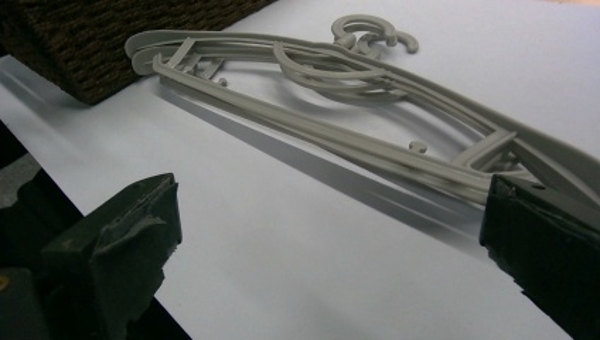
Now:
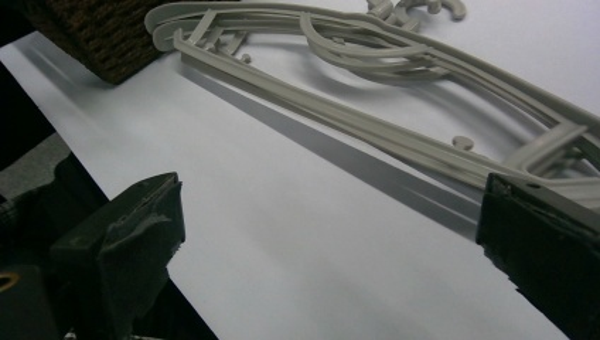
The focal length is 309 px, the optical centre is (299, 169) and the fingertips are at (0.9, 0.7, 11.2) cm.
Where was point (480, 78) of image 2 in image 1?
[431, 97]
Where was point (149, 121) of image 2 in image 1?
[125, 139]
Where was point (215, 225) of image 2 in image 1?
[194, 236]
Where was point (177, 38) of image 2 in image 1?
[156, 62]
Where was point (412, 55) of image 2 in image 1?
[373, 78]
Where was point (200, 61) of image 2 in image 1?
[178, 83]
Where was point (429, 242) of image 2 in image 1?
[394, 240]
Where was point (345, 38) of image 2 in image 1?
[315, 65]
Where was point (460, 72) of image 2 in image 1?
[415, 93]
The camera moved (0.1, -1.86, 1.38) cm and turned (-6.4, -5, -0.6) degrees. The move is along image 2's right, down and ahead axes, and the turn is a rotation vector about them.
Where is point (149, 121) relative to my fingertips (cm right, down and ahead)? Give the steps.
In image 1: (125, 139)
Lens distortion: small
Corrected for the turn = (125, 139) rotated by (6.4, 5, 0.6) degrees = (157, 104)
Parallax in y = 104 - 121 = -17 px
Pixels from centre = 104 - 169 = -65 px
Depth = (focal length * move down - pixels from centre * move ahead) / parallax = (309 * (-1.86) - (-65) * 1.38) / (-17) = (-574.74 - (-89.7)) / (-17) = -485.04 / (-17) = 28.5 cm
Right of the camera: about -14.0 cm
Down from the camera: about -4.5 cm
Offset = (right, down, depth) - fingertips = (-14.0, -4.5, 28.5) - (0.9, 0.7, 11.2) = (-14.9, -5.2, 17.3) cm
Is that point where the fingertips would close? no
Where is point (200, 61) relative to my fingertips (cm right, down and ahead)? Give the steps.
In image 1: (178, 83)
Lens distortion: small
Corrected for the turn = (178, 83) rotated by (6.4, 5, 0.6) degrees = (205, 47)
Parallax in y = 47 - 61 = -14 px
Pixels from centre = 47 - 169 = -122 px
Depth = (focal length * move down - pixels from centre * move ahead) / parallax = (309 * (-1.86) - (-122) * 1.38) / (-14) = (-574.74 - (-168.36)) / (-14) = -406.38 / (-14) = 29.0 cm
Right of the camera = (x - centre x) * depth / focal length = (200 - 299) * 29.0 / 309 = -9.3 cm
Down from the camera = (y - centre y) * depth / focal length = (61 - 169) * 29.0 / 309 = -10.1 cm
Offset = (right, down, depth) - fingertips = (-9.3, -10.1, 29.0) - (0.9, 0.7, 11.2) = (-10.2, -10.8, 17.8) cm
Is that point where the fingertips would close? no
